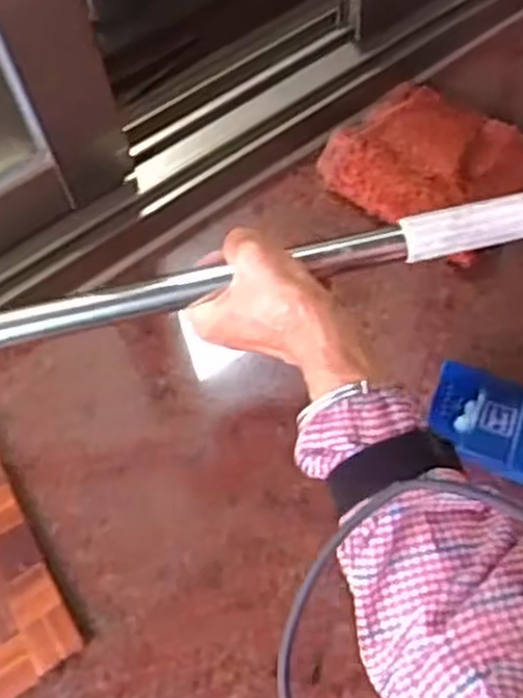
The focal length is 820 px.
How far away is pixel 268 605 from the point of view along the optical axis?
20.07 inches

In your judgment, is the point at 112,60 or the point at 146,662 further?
the point at 112,60

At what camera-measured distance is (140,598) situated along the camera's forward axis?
515mm

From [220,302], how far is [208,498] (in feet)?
0.487

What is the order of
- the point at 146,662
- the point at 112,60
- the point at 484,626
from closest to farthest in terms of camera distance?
1. the point at 484,626
2. the point at 146,662
3. the point at 112,60

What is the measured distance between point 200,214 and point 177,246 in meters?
0.030

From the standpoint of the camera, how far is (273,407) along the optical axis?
22.27 inches

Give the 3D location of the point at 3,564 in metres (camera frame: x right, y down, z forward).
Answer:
(-0.157, 0.129, 0.523)

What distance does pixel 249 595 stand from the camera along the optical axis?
20.21 inches

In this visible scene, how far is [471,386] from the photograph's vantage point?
0.540 metres

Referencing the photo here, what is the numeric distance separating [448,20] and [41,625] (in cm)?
56.5

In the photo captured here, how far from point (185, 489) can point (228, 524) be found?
0.037 m

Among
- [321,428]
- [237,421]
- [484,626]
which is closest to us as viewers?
[484,626]

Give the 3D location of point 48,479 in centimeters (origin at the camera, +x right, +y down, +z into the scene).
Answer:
(-13.9, 8.3, 55.3)

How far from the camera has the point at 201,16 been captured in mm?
1755

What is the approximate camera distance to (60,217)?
0.608 meters

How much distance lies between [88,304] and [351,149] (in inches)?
10.36

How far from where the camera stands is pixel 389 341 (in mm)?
576

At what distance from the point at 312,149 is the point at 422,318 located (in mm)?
179

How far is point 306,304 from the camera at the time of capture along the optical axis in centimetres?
42.6

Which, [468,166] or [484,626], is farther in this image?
[468,166]

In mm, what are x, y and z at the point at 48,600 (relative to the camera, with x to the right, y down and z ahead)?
(-127, 147, 513)

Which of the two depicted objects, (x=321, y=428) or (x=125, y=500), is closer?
(x=321, y=428)
